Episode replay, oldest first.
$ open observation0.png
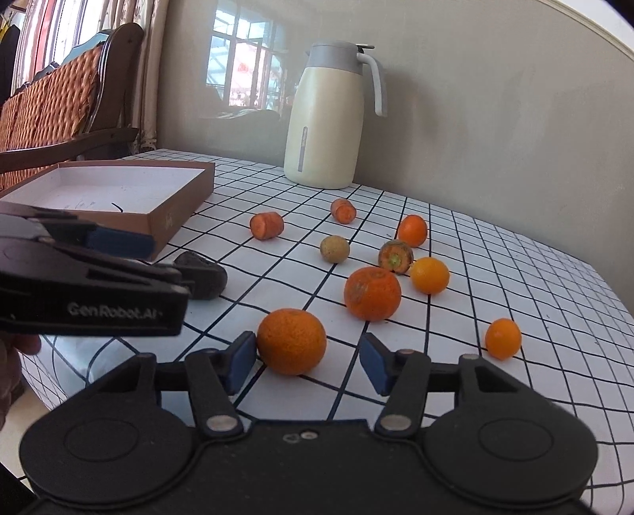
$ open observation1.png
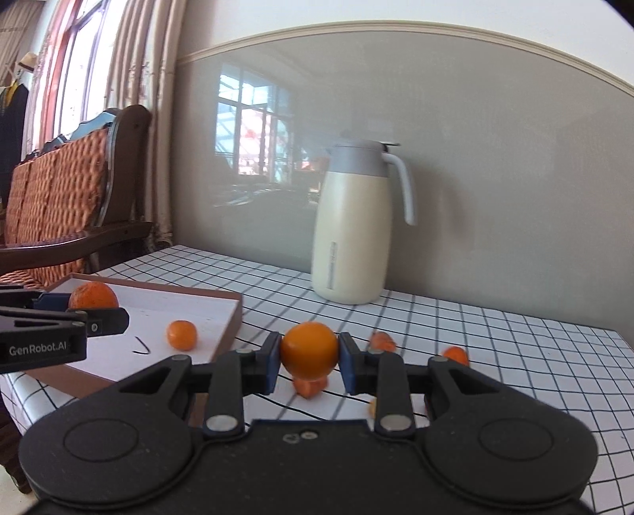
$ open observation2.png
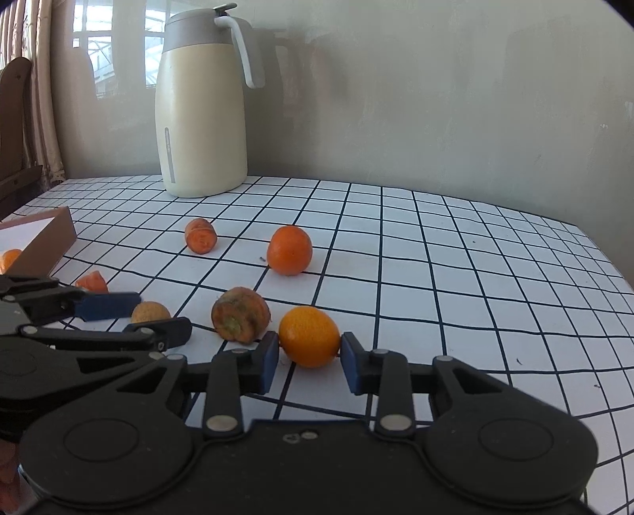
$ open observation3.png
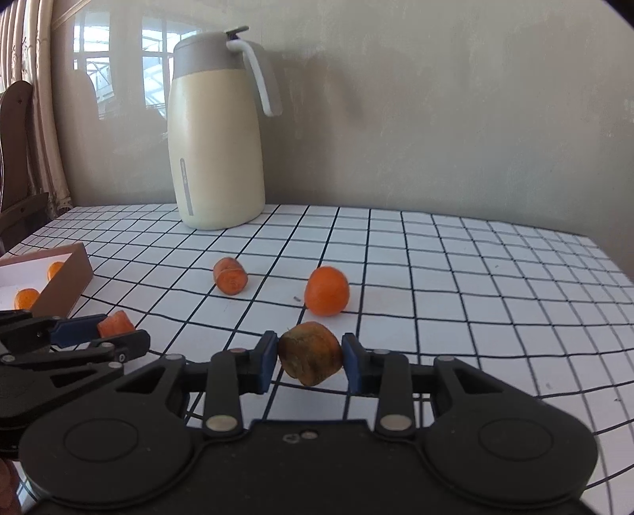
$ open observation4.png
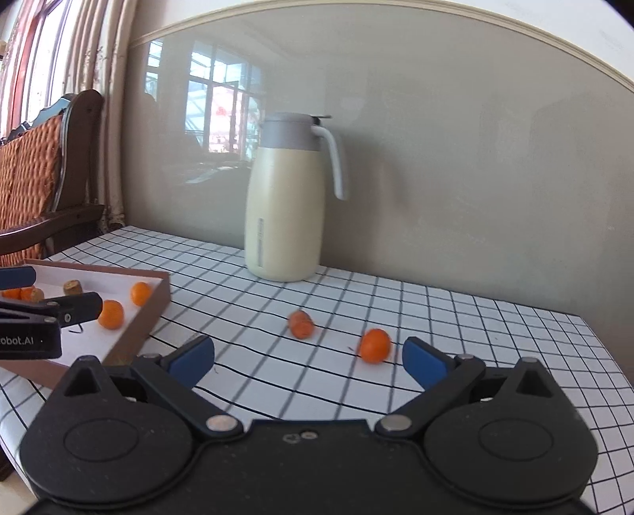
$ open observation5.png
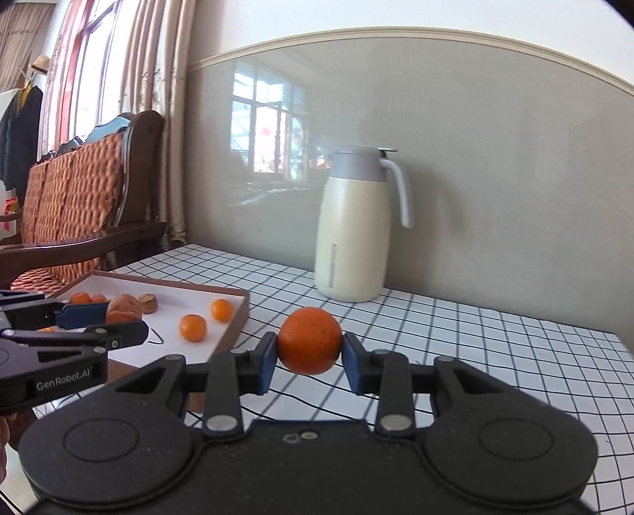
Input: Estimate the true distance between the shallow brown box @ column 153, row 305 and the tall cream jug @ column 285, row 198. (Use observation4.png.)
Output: approximately 24.9 centimeters
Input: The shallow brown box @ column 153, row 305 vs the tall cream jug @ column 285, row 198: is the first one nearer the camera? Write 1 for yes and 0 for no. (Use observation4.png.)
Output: 1
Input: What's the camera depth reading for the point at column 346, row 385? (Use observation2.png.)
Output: approximately 16.0 centimeters
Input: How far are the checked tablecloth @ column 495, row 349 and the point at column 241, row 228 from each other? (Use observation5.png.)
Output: approximately 65.9 centimeters
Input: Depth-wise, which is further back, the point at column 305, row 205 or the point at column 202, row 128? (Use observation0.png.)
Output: the point at column 202, row 128
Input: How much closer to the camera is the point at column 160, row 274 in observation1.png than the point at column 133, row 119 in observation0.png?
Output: 11.3 centimeters
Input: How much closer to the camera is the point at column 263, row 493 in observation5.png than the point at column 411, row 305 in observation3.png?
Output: 21.2 centimeters
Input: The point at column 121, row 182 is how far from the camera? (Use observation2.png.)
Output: approximately 47.9 centimeters
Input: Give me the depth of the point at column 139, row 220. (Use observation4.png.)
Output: approximately 74.5 centimeters
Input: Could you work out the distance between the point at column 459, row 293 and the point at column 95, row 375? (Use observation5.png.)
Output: approximately 62.2 centimeters
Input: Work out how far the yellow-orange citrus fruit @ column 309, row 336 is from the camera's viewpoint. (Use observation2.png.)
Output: approximately 13.8 centimeters
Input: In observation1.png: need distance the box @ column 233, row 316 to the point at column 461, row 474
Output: approximately 34.1 centimeters
